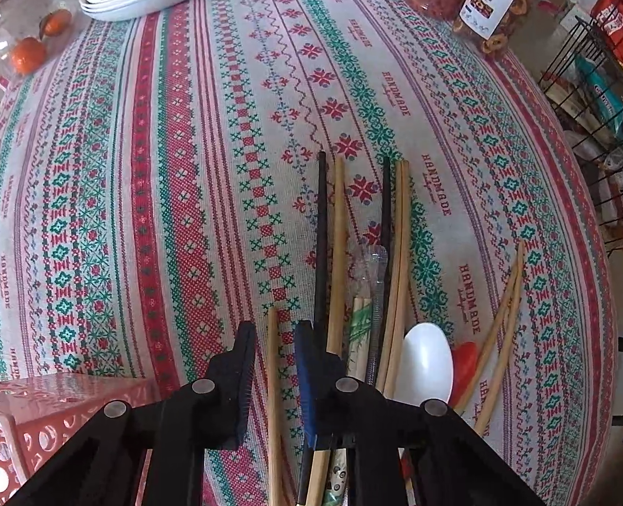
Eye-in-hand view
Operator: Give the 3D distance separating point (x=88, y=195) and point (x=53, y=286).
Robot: 6.5 cm or so.
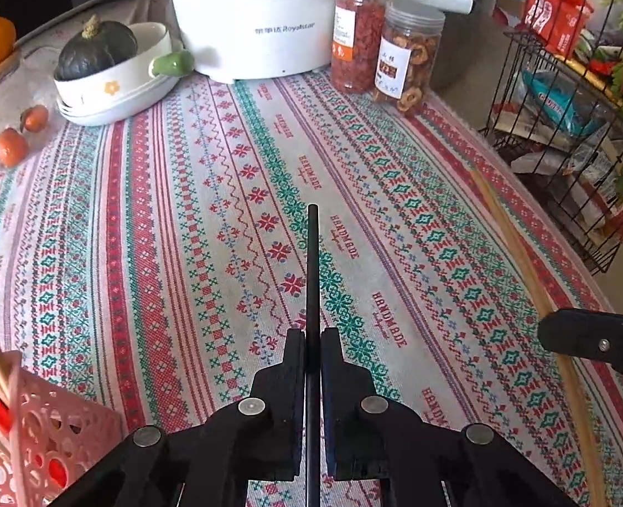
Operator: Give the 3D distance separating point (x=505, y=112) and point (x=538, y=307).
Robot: 36.1 cm or so.
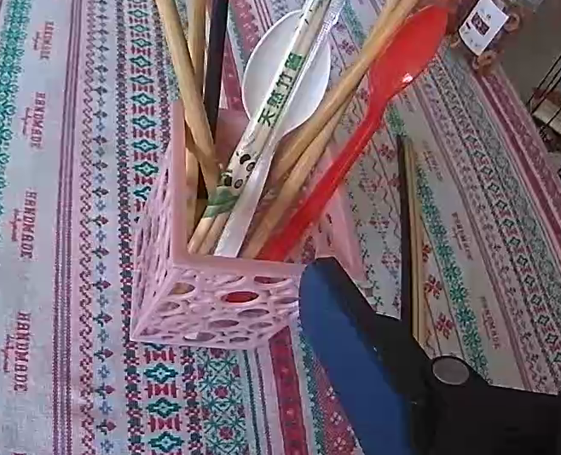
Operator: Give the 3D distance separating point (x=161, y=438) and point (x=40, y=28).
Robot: 28.0 cm or so.
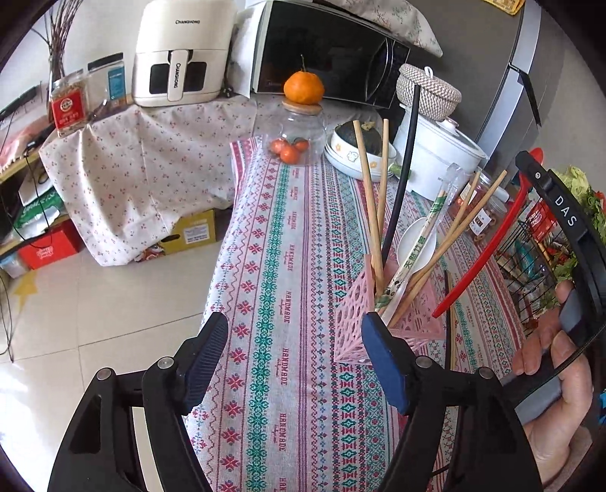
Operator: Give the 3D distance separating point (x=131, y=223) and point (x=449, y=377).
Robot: 62.0 cm or so.
